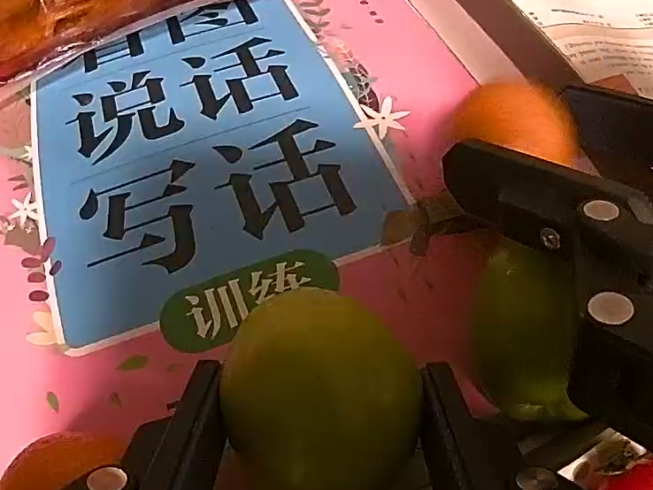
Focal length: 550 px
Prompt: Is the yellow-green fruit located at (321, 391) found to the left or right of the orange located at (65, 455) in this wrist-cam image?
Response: right

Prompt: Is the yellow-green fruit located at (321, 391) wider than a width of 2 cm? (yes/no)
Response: Yes

